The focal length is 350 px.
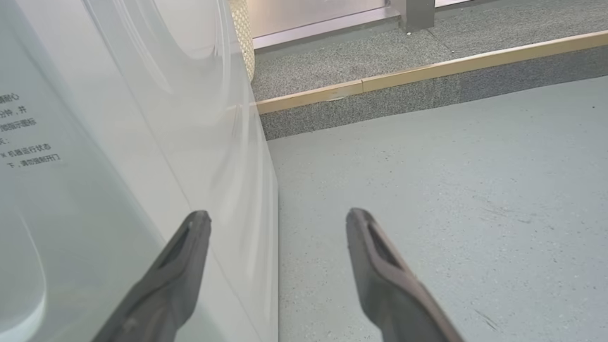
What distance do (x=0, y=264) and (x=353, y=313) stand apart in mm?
459

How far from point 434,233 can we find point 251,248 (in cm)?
36.2

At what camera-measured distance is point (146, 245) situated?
217 millimetres

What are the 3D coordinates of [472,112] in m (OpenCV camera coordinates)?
(0.426, -0.149, 0.915)

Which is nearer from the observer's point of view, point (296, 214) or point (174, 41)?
point (174, 41)

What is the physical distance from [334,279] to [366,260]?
0.54 metres

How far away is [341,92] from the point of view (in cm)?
90.2

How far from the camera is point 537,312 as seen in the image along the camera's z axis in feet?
1.68

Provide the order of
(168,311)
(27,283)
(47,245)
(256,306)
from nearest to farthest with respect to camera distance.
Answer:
(168,311), (47,245), (27,283), (256,306)

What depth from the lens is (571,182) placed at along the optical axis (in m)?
0.69

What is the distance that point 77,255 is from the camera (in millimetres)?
219

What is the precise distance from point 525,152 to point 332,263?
48.6 cm

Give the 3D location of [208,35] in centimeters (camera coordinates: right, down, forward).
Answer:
(-11.3, -16.0, 40.2)

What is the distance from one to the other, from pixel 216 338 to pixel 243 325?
0.219ft

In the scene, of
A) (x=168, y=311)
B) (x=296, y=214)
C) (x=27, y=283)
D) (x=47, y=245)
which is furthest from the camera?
(x=296, y=214)

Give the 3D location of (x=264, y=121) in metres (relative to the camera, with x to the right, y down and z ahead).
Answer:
(-0.109, -0.134, 0.940)

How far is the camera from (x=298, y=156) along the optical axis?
0.89m

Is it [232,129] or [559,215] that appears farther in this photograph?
[559,215]

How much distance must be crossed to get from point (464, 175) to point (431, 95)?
10.82 inches

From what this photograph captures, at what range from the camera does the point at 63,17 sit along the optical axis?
0.503ft

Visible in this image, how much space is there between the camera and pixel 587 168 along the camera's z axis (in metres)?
0.71

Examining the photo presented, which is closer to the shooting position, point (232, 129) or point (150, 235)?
point (150, 235)

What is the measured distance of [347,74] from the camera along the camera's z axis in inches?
36.60
